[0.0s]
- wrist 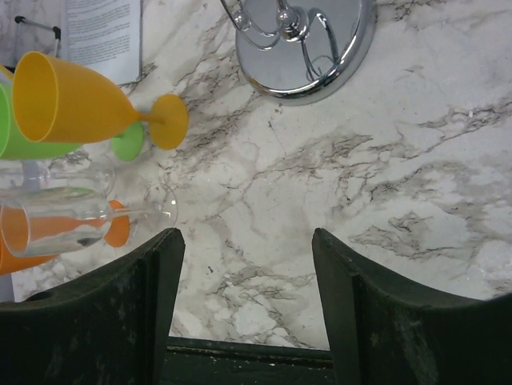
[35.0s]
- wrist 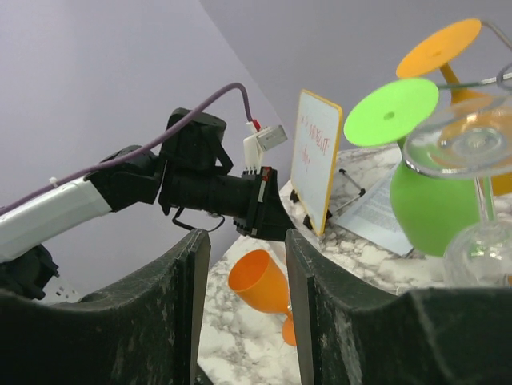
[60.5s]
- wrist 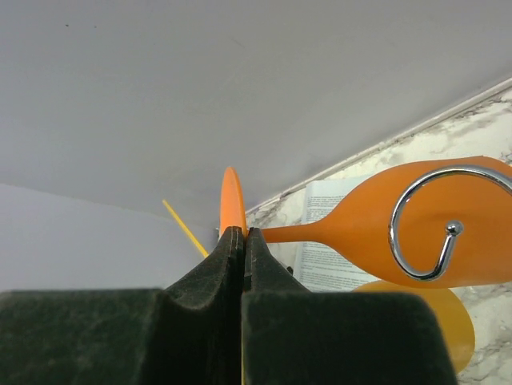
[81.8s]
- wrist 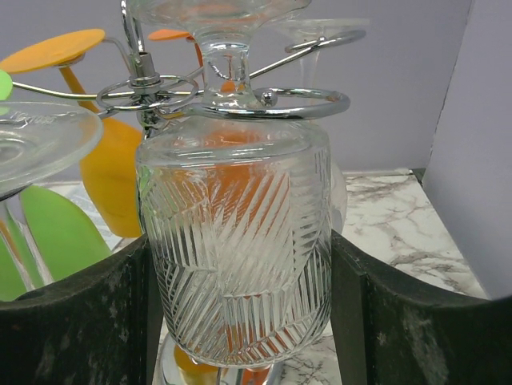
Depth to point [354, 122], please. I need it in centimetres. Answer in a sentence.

In this image, the depth of point [354, 122] is roughly 61.3 cm.

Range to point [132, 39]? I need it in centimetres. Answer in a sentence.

The picture puts point [132, 39] at a depth of 16.4 cm.

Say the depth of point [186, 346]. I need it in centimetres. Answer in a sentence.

Point [186, 346] lies at roughly 10.7 cm from the camera.

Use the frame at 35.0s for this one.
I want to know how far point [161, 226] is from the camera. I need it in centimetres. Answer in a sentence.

In camera coordinates, point [161, 226] has a depth of 87.6 cm.

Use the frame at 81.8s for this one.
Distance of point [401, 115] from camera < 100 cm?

yes

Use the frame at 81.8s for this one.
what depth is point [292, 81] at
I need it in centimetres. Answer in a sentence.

Along the camera's viewing axis, point [292, 81] is 56.6 cm out.

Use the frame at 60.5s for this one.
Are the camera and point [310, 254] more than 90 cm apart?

no

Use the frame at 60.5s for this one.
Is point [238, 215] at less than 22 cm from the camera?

yes

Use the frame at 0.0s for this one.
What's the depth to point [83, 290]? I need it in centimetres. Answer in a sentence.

Looking through the camera, point [83, 290] is about 7.7 cm away.

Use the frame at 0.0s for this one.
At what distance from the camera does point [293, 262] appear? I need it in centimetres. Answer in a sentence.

Seen from the camera, point [293, 262] lies at a depth of 34.4 cm.

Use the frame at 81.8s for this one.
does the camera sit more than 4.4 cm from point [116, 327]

yes

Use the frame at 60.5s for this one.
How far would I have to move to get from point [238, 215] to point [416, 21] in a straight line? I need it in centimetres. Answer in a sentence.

The estimated distance from point [416, 21] to point [238, 215] is 34.6 cm.

